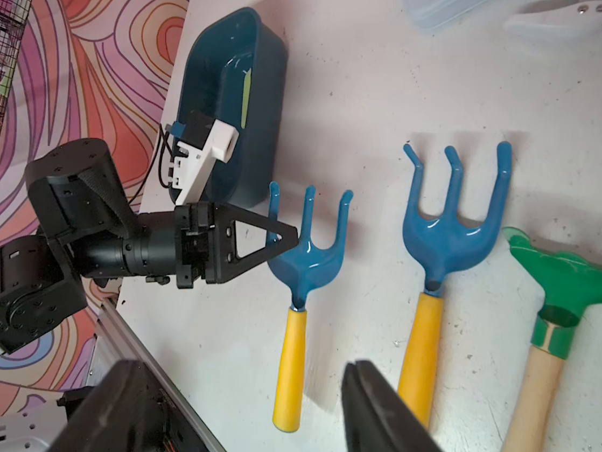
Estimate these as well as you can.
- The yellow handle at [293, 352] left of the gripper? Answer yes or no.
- no
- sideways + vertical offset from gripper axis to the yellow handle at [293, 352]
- right by 3.8 cm, down by 19.6 cm
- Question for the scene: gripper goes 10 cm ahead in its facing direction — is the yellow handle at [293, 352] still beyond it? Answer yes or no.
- yes
